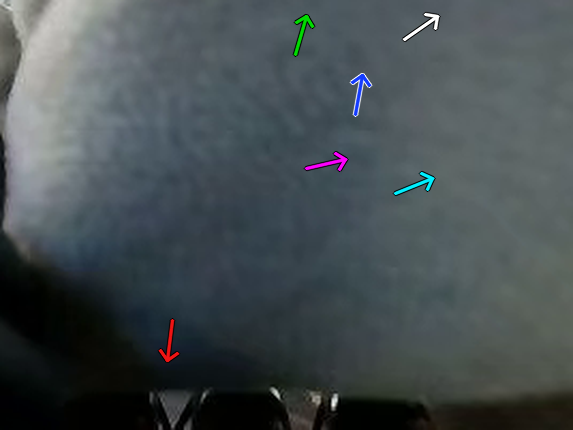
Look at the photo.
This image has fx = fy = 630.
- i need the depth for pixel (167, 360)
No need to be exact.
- 0.08 m
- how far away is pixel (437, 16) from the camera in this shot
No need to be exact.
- 0.05 m
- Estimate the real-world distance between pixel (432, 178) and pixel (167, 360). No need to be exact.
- 0.04 m
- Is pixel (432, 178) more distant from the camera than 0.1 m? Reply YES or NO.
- NO
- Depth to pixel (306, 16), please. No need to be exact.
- 0.06 m
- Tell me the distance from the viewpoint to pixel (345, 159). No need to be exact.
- 0.06 m
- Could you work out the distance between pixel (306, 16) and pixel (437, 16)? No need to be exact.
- 0.01 m
